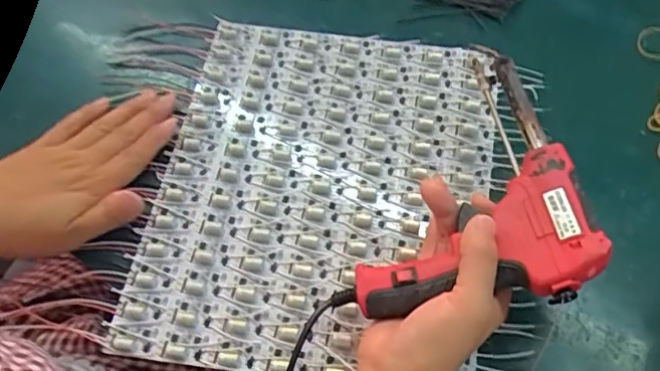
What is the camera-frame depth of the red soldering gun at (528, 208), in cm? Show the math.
Edge pixels: (496, 55), (496, 292)
True span parallel to the image plane ≈ 14.9 cm
Span in the image = 292 − 55 = 237 px
Focal length ≈ 590 px
Distance from the camera = focal length × true span ÷ span in the image = 590 × 14.9 ÷ 237 = 37.1 cm
